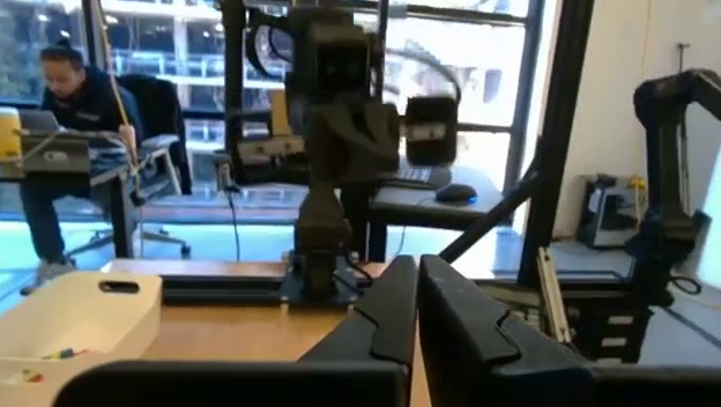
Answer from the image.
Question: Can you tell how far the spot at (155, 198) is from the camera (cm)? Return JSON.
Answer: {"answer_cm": 257.6}

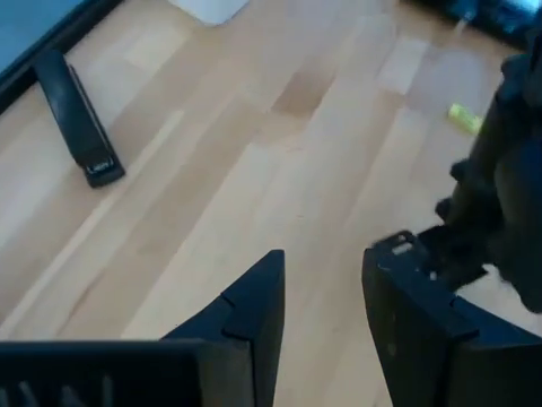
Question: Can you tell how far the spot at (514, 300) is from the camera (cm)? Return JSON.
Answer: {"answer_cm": 39.7}

